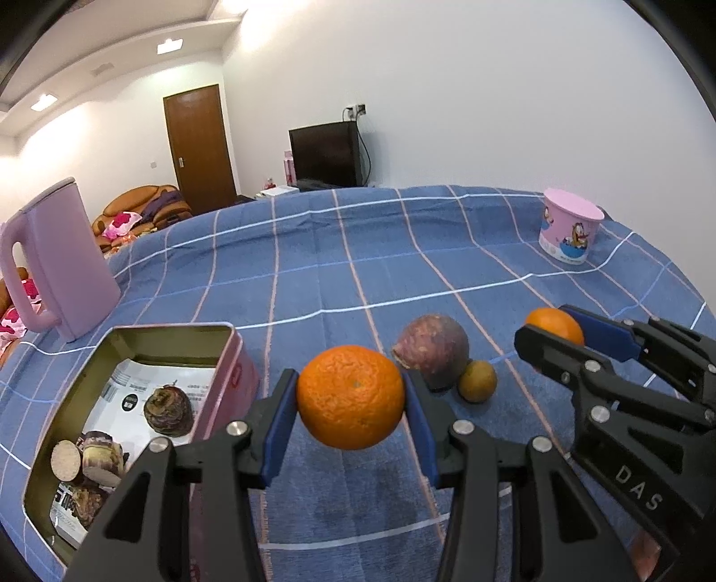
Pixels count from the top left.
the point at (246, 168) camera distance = 329.7 cm.
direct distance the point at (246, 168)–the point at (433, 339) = 399.3 cm.
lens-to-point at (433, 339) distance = 15.2 cm.
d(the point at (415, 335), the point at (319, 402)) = 8.2 cm.
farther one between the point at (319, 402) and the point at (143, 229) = The point at (143, 229).
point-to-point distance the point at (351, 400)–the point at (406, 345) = 7.3 cm.
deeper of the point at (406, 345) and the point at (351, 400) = The point at (406, 345).
